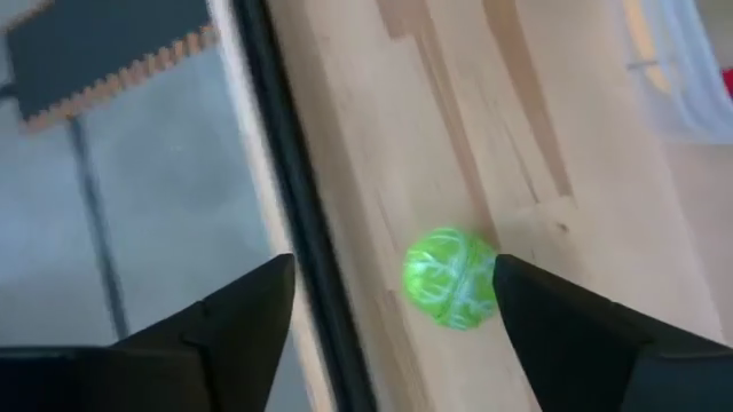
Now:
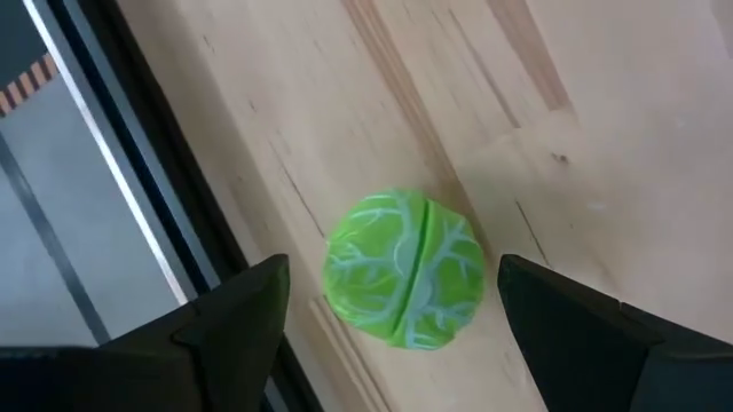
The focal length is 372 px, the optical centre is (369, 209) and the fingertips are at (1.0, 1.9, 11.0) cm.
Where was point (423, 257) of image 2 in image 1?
[467, 268]
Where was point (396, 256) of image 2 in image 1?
[454, 265]
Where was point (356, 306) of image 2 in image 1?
[424, 290]
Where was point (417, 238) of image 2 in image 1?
[465, 257]
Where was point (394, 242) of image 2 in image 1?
[453, 256]
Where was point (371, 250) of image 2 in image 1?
[439, 258]
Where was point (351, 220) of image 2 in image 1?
[429, 239]
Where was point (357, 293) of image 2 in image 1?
[426, 282]
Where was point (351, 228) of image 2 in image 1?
[429, 244]
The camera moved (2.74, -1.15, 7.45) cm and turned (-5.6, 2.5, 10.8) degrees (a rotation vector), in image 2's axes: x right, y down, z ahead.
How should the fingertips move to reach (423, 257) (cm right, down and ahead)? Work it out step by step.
Same point in image 1: (467, 268)
Lens distortion: small
Corrected for the turn = (467, 268) rotated by (5.6, -2.5, -10.8) degrees = (455, 214)
Shift in y = 214 - 257 = -43 px
Pixels from centre = 214 - 209 = 5 px
Depth = (focal length * move down - pixels from centre * move ahead) / shift = (372 * (-1.15) - 5 * 7.45) / (-43) = (-427.8 - 37.25) / (-43) = -465.05 / (-43) = 10.8 cm
Right of the camera = (x - centre x) * depth / focal length = (423 - 369) * 10.8 / 372 = 1.6 cm
Down from the camera = (y - centre y) * depth / focal length = (257 - 209) * 10.8 / 372 = 1.4 cm
Offset = (right, down, depth) - fingertips = (1.6, 1.4, 10.8) - (1.0, 1.9, 11.0) = (0.6, -0.5, -0.2) cm
Between the fingers? yes
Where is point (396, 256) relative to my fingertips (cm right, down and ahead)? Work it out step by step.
Same point in image 1: (454, 265)
Lens distortion: small
Corrected for the turn = (454, 265) rotated by (5.6, -2.5, -10.8) degrees = (442, 213)
Shift in x = 442 - 396 = 46 px
Pixels from centre = 442 - 369 = 73 px
Depth = (focal length * move right - pixels from centre * move ahead) / shift = (372 * 2.74 - 73 * 7.45) / 46 = (1019.28 - 543.85) / 46 = 475.43 / 46 = 10.3 cm
Right of the camera = (x - centre x) * depth / focal length = (396 - 369) * 10.3 / 372 = 0.7 cm
Down from the camera = (y - centre y) * depth / focal length = (256 - 209) * 10.3 / 372 = 1.3 cm
Offset = (right, down, depth) - fingertips = (0.7, 1.3, 10.3) - (1.0, 1.9, 11.0) = (-0.3, -0.6, -0.7) cm
Between the fingers? yes
